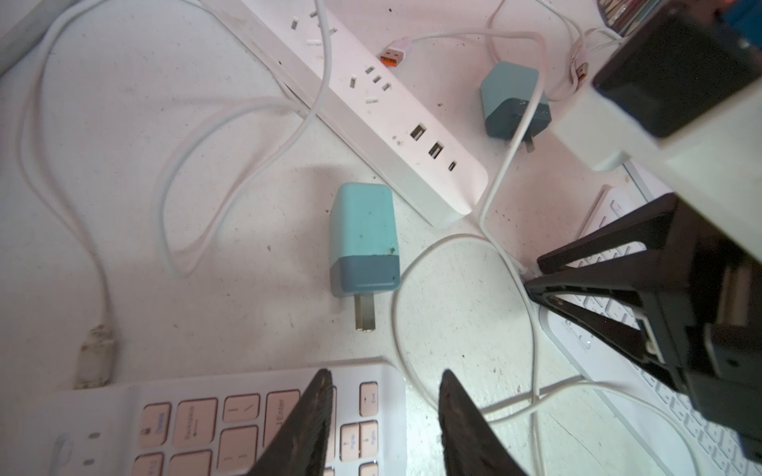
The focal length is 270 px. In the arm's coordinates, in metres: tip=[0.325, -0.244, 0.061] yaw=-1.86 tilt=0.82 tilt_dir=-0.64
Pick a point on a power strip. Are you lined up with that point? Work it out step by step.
Power strip: at (372, 106)
Where the gripper would land if lowered straight down: (352, 364)
Error right in the picture ≈ 0.001 m
Error up in the picture ≈ 0.127 m
Picture right, in the arm's axes = (cos(yaw), sin(yaw)) = (cos(-1.86), sin(-1.86)) = (-0.285, -0.958)
Picture up, in the arm's axes = (-sin(yaw), cos(yaw)) = (0.958, -0.285)
Move = error right · picture right + error up · picture up = 0.001 · (-0.285, -0.958) + 0.127 · (0.958, -0.285) = (0.121, -0.037) m
Goal = tip + move = (0.325, -0.244) + (0.121, -0.037) = (0.446, -0.281) m
Distance to move = √(0.121² + (-0.037)²) = 0.127 m
Lined up (within 0.02 m)? 0.127 ≥ 0.02, so no
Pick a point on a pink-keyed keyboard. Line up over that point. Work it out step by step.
Pink-keyed keyboard: at (206, 425)
Where the gripper would land if lowered straight down: (352, 364)
Error right in the picture ≈ -0.063 m
Error up in the picture ≈ -0.019 m
Picture right, in the arm's axes = (cos(yaw), sin(yaw)) = (cos(-1.86), sin(-1.86)) = (-0.285, -0.958)
Picture up, in the arm's axes = (-sin(yaw), cos(yaw)) = (0.958, -0.285)
Move = error right · picture right + error up · picture up = -0.063 · (-0.285, -0.958) + (-0.019) · (0.958, -0.285) = (0.000, 0.066) m
Goal = tip + move = (0.325, -0.244) + (0.000, 0.066) = (0.325, -0.178) m
Distance to move = √(0.000² + 0.066²) = 0.066 m
Lined up before moving (within 0.02 m)? 0.066 ≥ 0.02, so no
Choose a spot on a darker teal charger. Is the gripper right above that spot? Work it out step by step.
Darker teal charger: at (512, 100)
Where the gripper would land if lowered straight down: (352, 364)
Error right in the picture ≈ 0.103 m
Error up in the picture ≈ 0.157 m
Picture right, in the arm's axes = (cos(yaw), sin(yaw)) = (cos(-1.86), sin(-1.86)) = (-0.285, -0.958)
Picture up, in the arm's axes = (-sin(yaw), cos(yaw)) = (0.958, -0.285)
Move = error right · picture right + error up · picture up = 0.103 · (-0.285, -0.958) + 0.157 · (0.958, -0.285) = (0.121, -0.143) m
Goal = tip + move = (0.325, -0.244) + (0.121, -0.143) = (0.446, -0.387) m
Distance to move = √(0.121² + (-0.143)²) = 0.187 m
Lined up (within 0.02 m)? 0.187 ≥ 0.02, so no
